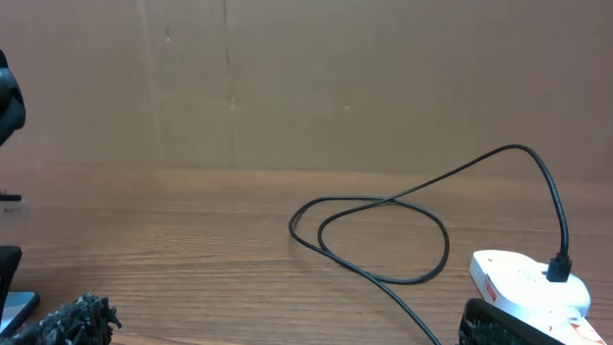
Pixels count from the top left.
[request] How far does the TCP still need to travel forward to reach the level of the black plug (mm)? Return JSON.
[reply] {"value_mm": 157}
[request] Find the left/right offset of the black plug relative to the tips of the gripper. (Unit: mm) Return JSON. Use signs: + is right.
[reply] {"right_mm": 212}
